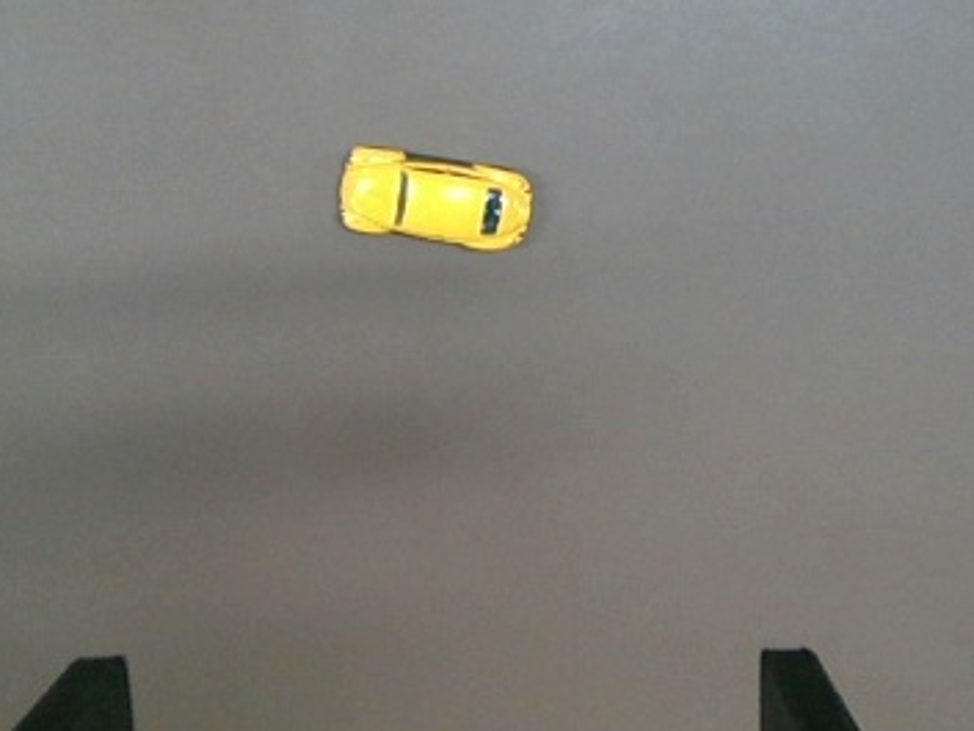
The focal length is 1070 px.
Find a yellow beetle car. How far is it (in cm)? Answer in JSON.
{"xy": [442, 199], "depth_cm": 57.3}
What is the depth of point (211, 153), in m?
0.620
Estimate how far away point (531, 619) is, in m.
0.657
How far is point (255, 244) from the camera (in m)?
0.627
